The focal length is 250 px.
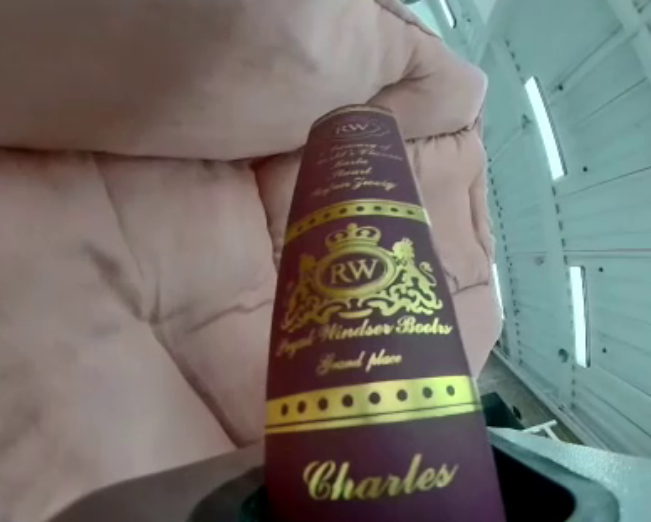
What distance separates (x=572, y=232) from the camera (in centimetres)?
221.2

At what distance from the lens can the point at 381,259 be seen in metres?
0.085

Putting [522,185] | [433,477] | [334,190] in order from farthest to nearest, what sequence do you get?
1. [522,185]
2. [334,190]
3. [433,477]

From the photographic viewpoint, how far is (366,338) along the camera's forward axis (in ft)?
0.229

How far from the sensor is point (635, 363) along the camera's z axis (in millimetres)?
1190

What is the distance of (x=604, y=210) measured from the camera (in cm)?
163.4

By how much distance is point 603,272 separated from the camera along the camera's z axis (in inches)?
68.19

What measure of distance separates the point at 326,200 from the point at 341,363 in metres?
0.067

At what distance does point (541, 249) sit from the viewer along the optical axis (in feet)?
9.607

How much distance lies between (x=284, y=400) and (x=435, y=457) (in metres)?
0.048

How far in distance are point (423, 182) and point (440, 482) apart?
0.483 m

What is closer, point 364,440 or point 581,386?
point 364,440

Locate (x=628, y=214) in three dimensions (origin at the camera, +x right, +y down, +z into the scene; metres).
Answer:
(2.727, -0.633, 1.315)

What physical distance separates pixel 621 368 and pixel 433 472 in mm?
3597

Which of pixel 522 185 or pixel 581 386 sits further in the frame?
pixel 522 185

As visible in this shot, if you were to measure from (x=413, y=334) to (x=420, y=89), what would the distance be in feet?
1.256

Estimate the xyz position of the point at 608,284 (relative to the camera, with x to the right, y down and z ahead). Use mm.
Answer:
(3017, 110, 1654)

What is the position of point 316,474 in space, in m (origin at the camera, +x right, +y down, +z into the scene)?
(-0.006, 0.057, 0.056)

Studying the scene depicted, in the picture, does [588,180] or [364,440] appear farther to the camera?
[588,180]

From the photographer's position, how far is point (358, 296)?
0.257 ft

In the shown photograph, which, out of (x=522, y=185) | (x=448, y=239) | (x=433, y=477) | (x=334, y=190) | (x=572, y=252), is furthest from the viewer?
(x=522, y=185)

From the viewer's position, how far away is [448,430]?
52mm

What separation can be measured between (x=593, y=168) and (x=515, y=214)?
1.891m
